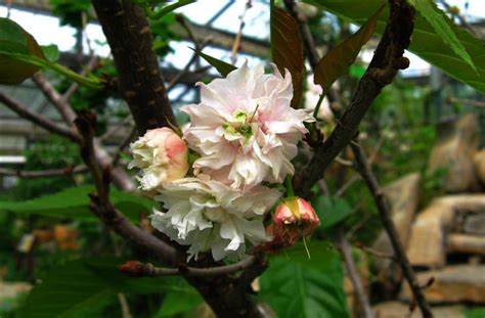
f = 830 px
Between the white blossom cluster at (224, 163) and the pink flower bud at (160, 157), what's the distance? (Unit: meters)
0.023 m
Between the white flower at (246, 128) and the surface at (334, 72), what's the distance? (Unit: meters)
0.042 m
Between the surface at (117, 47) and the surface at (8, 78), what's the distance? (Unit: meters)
0.049 m
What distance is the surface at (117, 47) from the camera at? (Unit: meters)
0.358 m
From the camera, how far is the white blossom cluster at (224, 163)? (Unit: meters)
0.296 m
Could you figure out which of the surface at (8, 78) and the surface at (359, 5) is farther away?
the surface at (8, 78)
